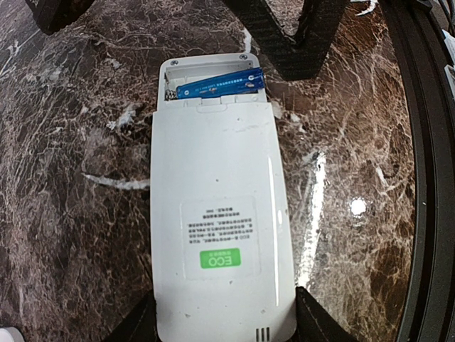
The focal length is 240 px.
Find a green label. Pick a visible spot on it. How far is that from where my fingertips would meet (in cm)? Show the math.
Where the fingertips would meet: pixel (227, 301), depth ≈ 9.2 cm
Green label: pixel (222, 258), depth ≈ 8.6 cm
Ahead = object depth - fingertip depth = 8.6 - 9.2 = -0.6 cm
Right of the fingertips ≈ -0.2 cm
Down from the fingertips ≈ -2.2 cm
Straight-line distance = √(ahead² + right² + down²) = √((-0.6)² + (-0.2)² + (-2.2)²) = 2.3 cm
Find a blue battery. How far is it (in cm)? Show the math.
Pixel: (245, 81)
Opposite edges: (177, 96), (264, 77)
Apparent size = √((264 - 177)² + (96 - 77)²) = 89 px
Physical size ≈ 4.2 cm
Depth = focal length × physical size / apparent size = 240 × 4.2 / 89 = 11.3 cm
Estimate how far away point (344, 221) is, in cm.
10.5
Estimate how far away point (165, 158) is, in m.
0.10
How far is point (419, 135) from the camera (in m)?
0.12
